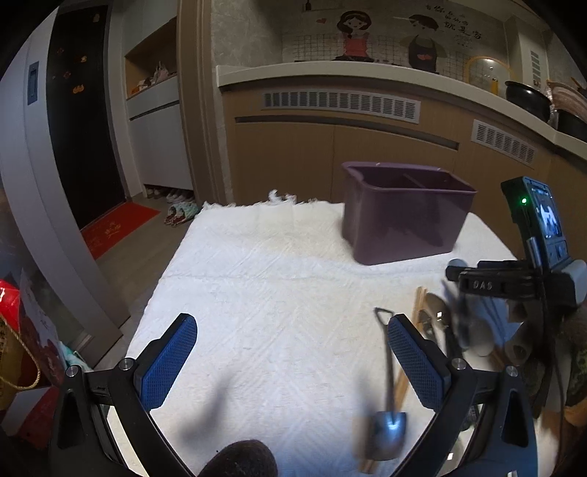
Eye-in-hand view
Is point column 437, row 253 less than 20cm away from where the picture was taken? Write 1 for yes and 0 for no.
0
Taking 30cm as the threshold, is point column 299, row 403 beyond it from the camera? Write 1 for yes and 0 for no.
0
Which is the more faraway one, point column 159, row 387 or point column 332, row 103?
My answer is point column 332, row 103.
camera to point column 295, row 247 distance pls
Roughly 30.4cm.
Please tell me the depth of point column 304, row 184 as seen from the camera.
Roughly 90.7cm.
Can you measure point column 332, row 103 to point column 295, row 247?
Somewhere around 63.2cm.
